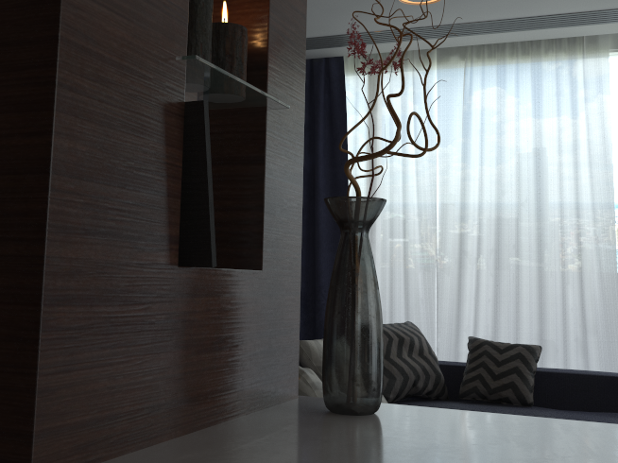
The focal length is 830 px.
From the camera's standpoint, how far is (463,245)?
18.3 feet

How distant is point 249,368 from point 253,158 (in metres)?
0.34

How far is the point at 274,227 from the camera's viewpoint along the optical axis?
139 centimetres

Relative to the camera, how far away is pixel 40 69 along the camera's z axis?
85 centimetres

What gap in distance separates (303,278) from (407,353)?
136 centimetres

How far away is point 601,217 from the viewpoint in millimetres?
5360

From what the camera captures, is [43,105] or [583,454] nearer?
[43,105]

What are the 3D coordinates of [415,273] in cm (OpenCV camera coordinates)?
(72, 28, 576)

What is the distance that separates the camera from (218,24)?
1282 mm

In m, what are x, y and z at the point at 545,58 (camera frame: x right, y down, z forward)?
(1.56, -1.15, 5.55)

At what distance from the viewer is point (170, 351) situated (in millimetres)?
1074

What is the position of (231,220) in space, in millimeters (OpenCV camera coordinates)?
(-128, -18, 1371)

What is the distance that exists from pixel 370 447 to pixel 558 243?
4.61 m

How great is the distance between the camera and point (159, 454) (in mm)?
985

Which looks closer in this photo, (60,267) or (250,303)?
(60,267)

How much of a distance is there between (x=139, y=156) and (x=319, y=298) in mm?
4903

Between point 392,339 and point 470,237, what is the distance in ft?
3.94

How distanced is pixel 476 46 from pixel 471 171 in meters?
0.86

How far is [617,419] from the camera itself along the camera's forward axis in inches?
171

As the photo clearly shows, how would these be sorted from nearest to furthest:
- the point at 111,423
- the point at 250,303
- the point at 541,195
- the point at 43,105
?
the point at 43,105 → the point at 111,423 → the point at 250,303 → the point at 541,195

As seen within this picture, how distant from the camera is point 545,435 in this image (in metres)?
1.22

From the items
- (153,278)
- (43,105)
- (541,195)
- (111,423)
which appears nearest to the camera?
(43,105)
